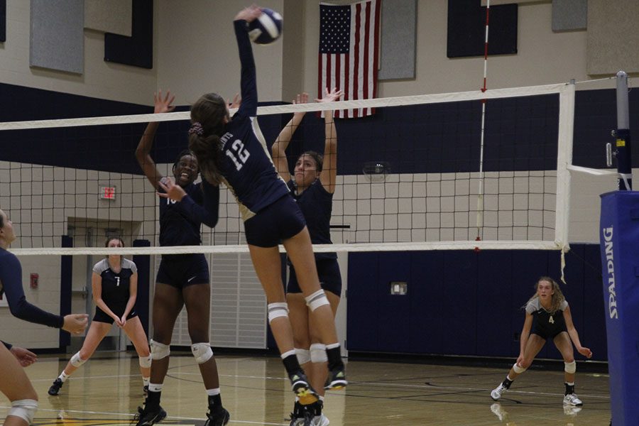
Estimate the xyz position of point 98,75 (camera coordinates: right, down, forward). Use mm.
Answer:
(-4208, -2614, 30080)

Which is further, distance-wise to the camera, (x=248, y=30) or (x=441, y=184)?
(x=441, y=184)

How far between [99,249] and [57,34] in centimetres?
1386

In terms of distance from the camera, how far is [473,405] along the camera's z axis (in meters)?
17.2

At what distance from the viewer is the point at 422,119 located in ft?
90.0

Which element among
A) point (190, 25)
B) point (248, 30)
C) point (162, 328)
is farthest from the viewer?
point (190, 25)

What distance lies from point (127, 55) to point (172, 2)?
1780 mm

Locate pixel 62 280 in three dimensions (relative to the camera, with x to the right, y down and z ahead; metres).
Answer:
(-4.77, 1.24, 29.27)

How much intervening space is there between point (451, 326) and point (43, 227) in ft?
24.9

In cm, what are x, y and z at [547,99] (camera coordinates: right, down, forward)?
(374, -185, 2588)

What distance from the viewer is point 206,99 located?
8.94m

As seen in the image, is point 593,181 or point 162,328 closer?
point 162,328

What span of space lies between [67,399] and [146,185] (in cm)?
1403

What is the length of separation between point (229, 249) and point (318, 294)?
541 cm

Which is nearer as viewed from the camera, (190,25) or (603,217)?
(603,217)

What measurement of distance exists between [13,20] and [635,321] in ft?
66.1

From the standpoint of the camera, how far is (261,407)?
1612 centimetres

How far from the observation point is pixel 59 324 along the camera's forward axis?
853 cm

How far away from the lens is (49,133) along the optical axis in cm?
2847

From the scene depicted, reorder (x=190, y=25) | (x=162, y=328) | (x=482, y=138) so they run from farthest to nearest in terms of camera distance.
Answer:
(x=190, y=25)
(x=482, y=138)
(x=162, y=328)

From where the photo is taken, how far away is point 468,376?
2433 centimetres

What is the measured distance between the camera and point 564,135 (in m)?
12.3

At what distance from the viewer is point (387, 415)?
49.2ft
